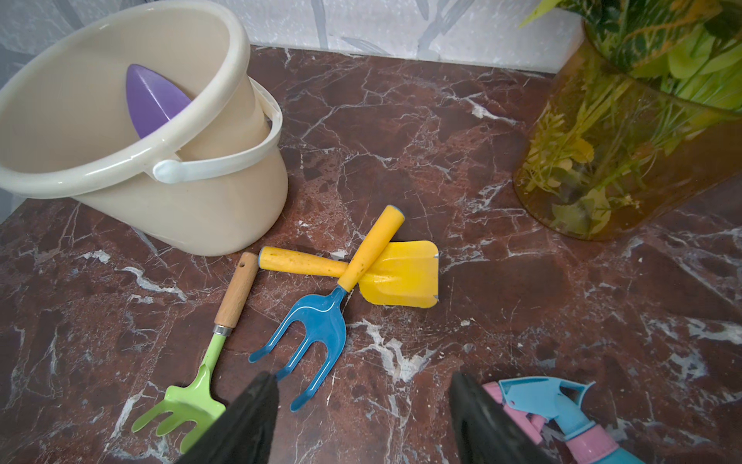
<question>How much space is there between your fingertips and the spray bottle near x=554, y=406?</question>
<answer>0.217m</answer>
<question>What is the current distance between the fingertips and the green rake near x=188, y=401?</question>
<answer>0.272m</answer>
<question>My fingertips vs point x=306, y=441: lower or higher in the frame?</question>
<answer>higher</answer>
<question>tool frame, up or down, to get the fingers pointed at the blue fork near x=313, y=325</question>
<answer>down</answer>
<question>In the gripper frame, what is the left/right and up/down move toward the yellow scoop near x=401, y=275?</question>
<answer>0.040m right and 0.075m down</answer>
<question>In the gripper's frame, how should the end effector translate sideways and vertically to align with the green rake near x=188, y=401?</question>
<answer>0.180m left and 0.175m down</answer>
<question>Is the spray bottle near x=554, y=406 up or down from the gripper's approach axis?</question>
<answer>down</answer>
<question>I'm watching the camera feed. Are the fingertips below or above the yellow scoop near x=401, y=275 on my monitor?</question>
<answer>below</answer>
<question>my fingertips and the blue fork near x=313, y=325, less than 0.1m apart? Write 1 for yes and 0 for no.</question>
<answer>0</answer>
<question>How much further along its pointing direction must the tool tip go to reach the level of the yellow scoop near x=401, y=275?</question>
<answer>0.171m</answer>
